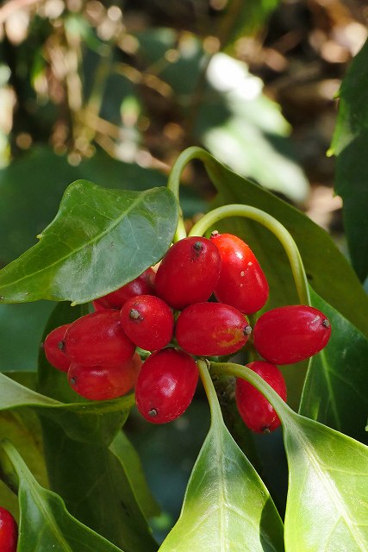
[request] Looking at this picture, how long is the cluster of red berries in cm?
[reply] 5.3 centimeters.
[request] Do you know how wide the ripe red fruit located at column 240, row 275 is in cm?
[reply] I'd say 1.0 centimeters.
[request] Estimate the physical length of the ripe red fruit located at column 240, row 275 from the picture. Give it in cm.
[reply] Roughly 1.7 centimeters at its longest.
